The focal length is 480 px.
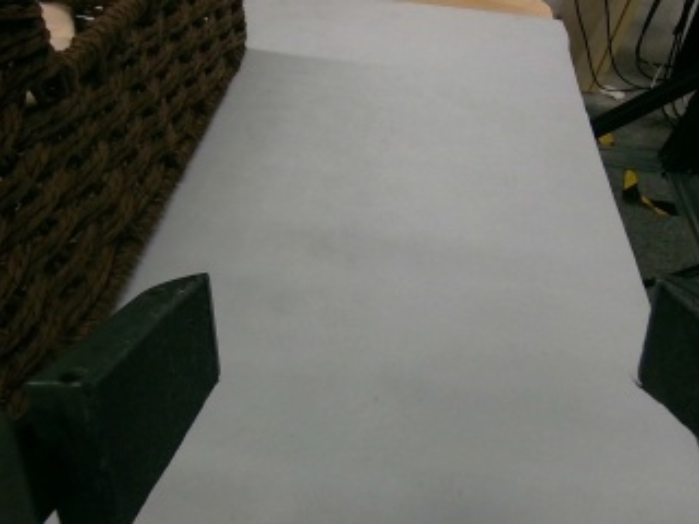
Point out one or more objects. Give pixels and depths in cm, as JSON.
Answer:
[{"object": "basket", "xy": [42, 177], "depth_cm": 15.6}]

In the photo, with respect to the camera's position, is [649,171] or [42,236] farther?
[649,171]

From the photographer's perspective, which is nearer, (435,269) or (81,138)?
(81,138)

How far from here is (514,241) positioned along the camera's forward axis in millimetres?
215

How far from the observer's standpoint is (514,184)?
24.1 cm

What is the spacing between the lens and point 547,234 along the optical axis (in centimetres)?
21.8

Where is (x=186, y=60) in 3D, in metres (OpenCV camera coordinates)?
(-0.079, -0.099, 0.238)

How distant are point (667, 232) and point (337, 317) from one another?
4.079 ft

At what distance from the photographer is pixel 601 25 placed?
1.311m

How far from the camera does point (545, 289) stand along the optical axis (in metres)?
0.197

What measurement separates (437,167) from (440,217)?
38 millimetres

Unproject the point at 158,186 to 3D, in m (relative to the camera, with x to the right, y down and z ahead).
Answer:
(-0.085, -0.034, 0.220)

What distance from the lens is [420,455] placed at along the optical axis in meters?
0.153

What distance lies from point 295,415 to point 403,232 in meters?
0.096

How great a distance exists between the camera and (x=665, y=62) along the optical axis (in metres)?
1.370

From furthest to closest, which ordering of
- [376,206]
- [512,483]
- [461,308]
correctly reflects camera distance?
[376,206] > [461,308] > [512,483]

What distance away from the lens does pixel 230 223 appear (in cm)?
22.0

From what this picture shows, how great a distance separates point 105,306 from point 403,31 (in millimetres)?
282
